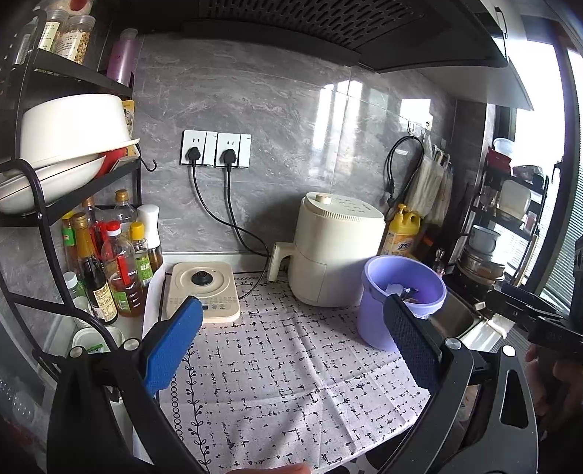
Let me know the depth of the spot at pixel 276,334. Roughly is fine.
Answer: 47 cm
Identify whichever of the spot at pixel 268,199 and the spot at pixel 453,150 lies farther from the camera.
Answer: the spot at pixel 453,150
Depth reading at the bucket at pixel 376,317? Roughly is fine.
Answer: 42 cm
Compute the depth of the spot at pixel 199,309 in camera coordinates. Roughly is fine.
Answer: 11 cm
What's the depth of the spot at pixel 293,420 in this frame? Roughly is fine.
Answer: 28 cm
Which one is farther, camera-wise: the spot at pixel 178,236 or the spot at pixel 472,208?
Answer: the spot at pixel 472,208
What is the Euclidean distance between the bucket at pixel 376,317 and the spot at pixel 472,208? Roughly is fine.
Answer: 65 cm
